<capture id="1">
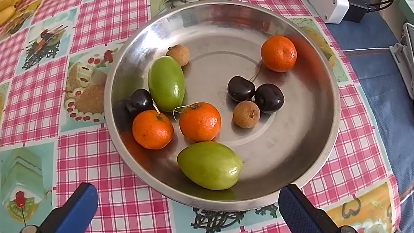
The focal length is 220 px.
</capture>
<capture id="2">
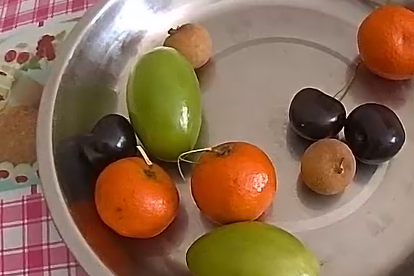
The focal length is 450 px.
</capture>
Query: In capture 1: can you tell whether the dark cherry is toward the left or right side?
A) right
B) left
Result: B
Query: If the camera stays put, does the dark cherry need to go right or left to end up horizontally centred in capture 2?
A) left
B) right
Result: B
